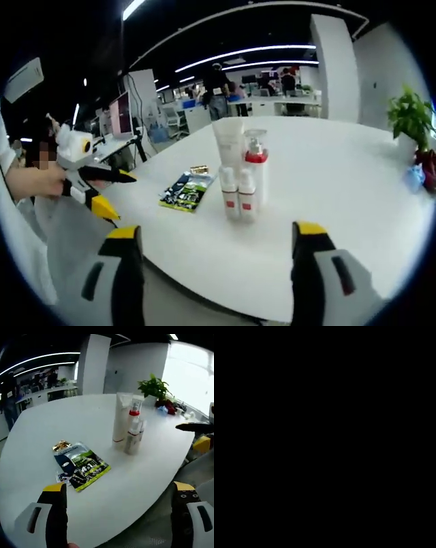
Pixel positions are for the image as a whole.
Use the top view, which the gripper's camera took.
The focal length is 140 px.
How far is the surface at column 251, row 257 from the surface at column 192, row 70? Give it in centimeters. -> 556.4
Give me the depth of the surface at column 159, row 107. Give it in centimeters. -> 352.2
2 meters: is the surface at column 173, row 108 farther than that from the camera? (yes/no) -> yes
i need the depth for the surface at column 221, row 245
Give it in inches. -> 8.9
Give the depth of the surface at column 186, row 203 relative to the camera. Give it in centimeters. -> 34.6
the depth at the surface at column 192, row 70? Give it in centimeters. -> 439.1
